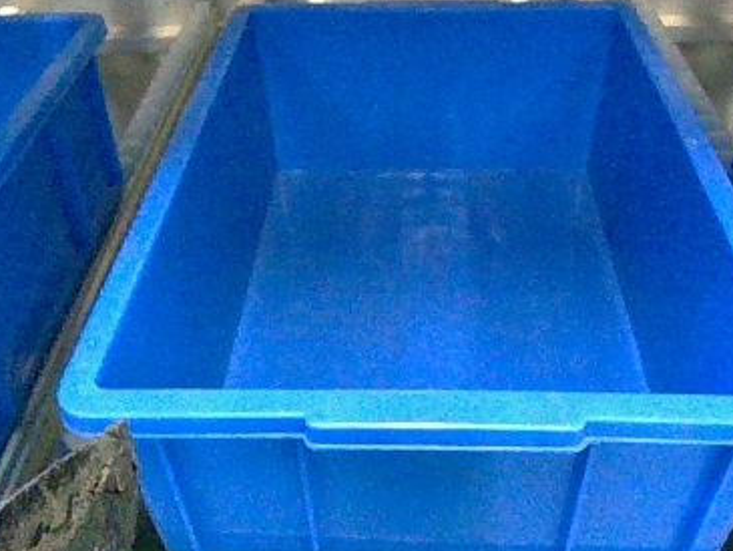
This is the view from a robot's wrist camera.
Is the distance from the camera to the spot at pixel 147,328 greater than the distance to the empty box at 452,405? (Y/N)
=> Y
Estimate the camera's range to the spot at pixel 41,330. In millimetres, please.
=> Roughly 613 mm.
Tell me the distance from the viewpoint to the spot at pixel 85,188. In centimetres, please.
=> Approximately 70.3 cm.
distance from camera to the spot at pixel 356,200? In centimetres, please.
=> 77.4 cm, roughly.
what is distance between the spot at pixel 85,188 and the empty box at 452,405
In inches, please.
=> Best guess: 18.6 in.
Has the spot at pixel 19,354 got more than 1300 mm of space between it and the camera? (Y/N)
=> N
